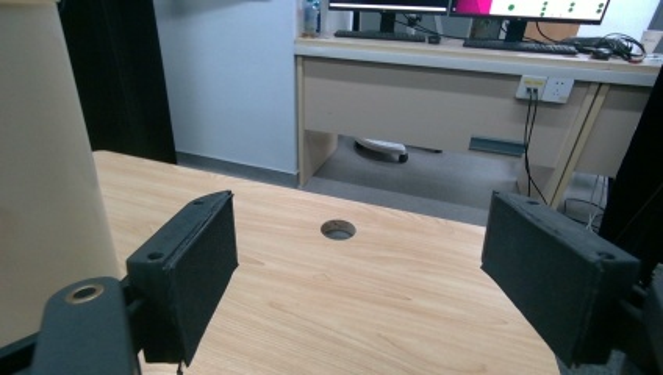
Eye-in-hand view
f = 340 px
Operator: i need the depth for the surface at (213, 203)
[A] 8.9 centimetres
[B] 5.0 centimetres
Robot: A
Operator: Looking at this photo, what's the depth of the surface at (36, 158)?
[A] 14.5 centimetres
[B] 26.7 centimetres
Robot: A
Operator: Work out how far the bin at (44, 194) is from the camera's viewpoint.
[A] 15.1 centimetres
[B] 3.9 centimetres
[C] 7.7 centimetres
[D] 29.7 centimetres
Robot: A
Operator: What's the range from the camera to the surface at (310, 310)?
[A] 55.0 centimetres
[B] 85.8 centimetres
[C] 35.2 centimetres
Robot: C
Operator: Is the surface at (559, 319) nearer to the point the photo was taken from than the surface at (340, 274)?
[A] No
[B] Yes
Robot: B
